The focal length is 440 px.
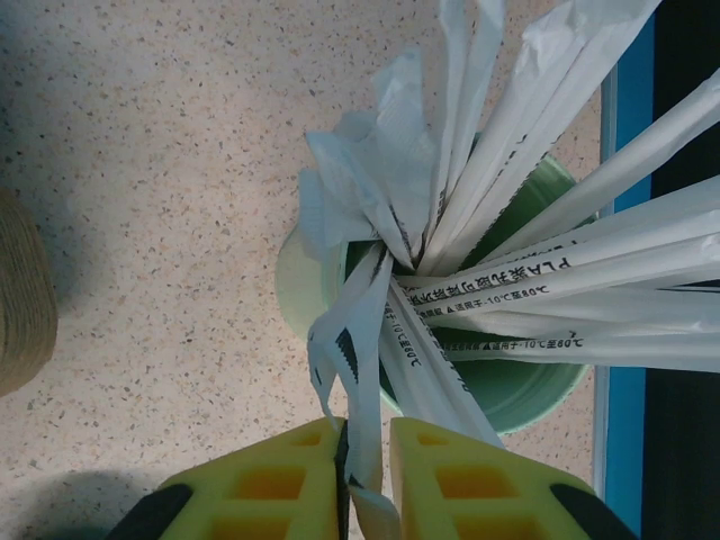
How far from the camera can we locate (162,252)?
26.0 centimetres

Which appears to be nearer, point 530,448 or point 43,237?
point 43,237

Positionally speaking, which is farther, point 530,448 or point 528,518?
point 530,448

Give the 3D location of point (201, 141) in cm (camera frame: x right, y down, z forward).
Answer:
(-9.7, -8.1, 26.7)

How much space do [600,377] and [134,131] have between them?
38.8cm

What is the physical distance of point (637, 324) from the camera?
0.464 ft

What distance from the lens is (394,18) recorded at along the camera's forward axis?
12.07 inches

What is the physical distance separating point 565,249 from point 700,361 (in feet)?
0.17

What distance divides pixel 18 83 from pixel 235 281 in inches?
6.20

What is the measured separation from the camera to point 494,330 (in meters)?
0.18

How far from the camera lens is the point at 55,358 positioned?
0.795 feet

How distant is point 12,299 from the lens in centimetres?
16.2

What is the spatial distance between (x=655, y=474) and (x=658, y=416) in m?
0.05

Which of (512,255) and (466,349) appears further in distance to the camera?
(466,349)

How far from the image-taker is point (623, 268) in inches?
5.21

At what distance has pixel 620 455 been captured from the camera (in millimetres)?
379

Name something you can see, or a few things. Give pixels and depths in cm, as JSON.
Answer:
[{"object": "pale green cup", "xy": [529, 394], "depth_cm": 16.3}]

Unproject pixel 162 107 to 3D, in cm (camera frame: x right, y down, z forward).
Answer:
(-11.8, -9.9, 26.0)
